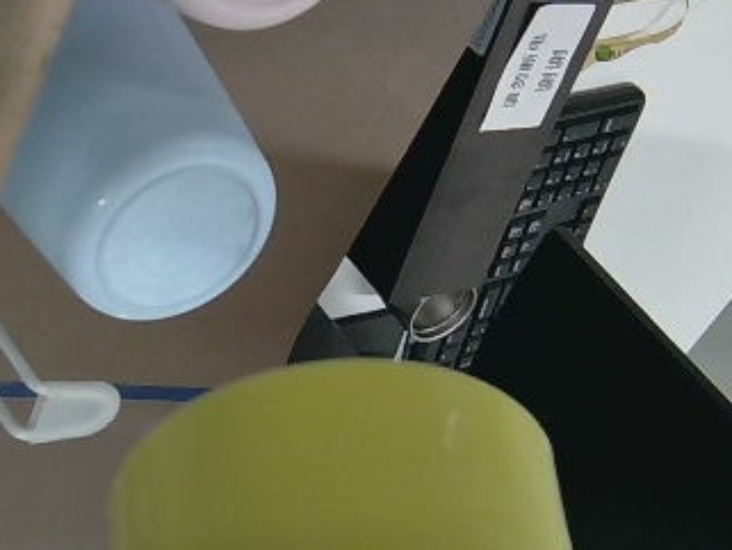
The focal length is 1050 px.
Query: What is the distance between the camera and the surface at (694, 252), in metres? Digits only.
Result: 1.020
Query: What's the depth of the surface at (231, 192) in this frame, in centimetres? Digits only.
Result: 25.4
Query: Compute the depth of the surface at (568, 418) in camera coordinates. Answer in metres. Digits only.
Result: 0.592
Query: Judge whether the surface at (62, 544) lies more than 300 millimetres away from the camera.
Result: Yes
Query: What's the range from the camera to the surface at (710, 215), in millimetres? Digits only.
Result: 989
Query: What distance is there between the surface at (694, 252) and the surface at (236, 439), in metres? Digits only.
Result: 0.948
